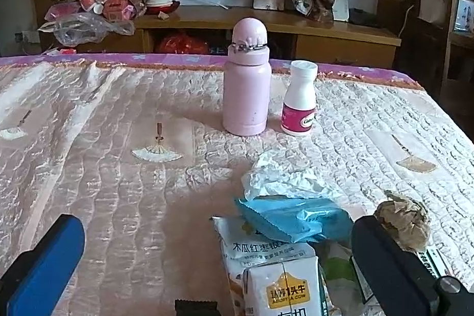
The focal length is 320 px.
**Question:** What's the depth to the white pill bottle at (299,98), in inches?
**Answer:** About 17.4 inches.

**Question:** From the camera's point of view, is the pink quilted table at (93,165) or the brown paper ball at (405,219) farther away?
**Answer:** The pink quilted table.

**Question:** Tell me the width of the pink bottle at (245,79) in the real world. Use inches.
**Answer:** About 2.7 inches.

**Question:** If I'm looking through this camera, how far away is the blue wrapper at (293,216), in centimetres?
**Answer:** About 25.4 centimetres.

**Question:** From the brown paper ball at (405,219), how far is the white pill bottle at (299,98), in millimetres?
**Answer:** About 251 millimetres.

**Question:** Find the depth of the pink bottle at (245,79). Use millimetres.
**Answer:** About 422 millimetres.

